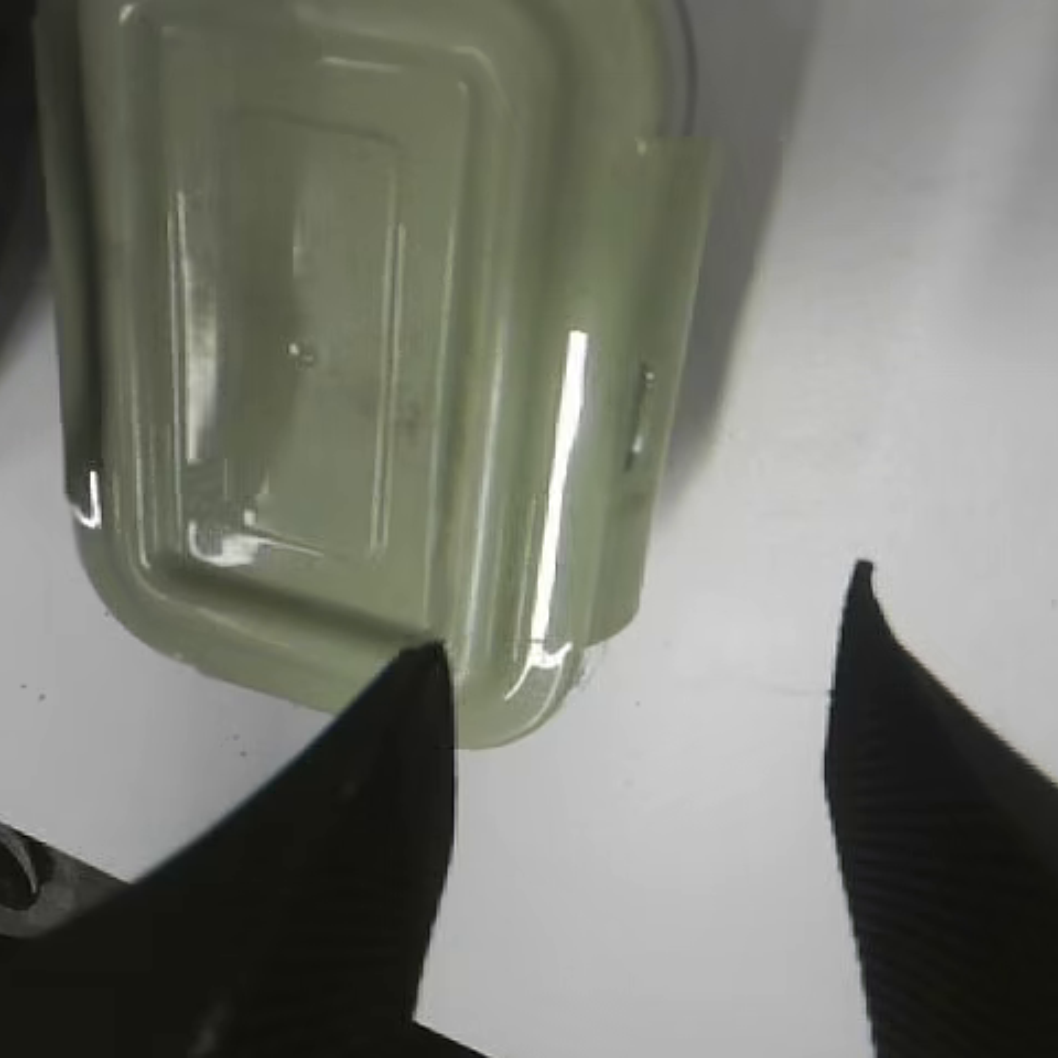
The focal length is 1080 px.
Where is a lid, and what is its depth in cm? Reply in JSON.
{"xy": [378, 243], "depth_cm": 16.6}
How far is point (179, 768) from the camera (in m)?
0.31
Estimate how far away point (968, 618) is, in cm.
22.2
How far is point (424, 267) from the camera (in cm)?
16.5
